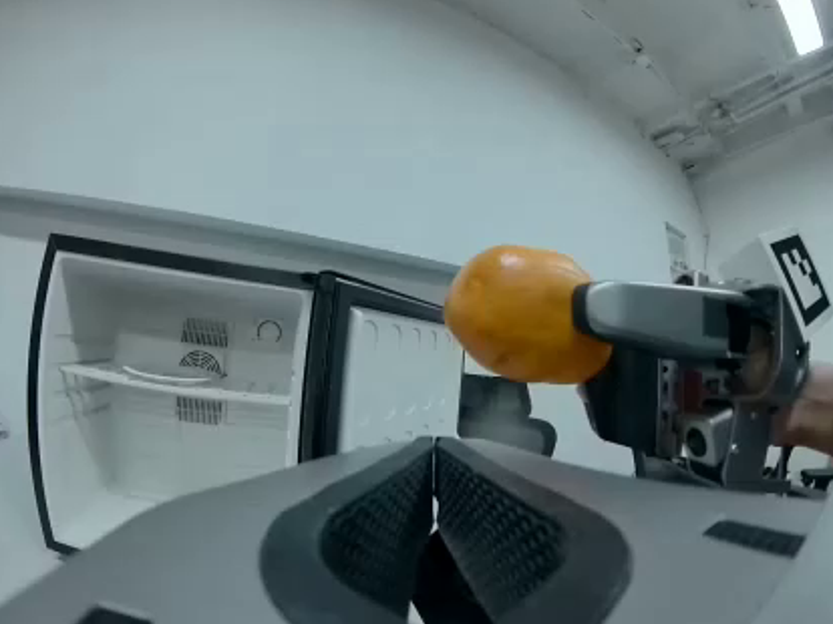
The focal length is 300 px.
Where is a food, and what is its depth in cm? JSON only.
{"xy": [512, 298], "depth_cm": 14.0}
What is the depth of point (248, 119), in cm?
91.0
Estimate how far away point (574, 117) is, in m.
1.635
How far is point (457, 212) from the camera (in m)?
1.193
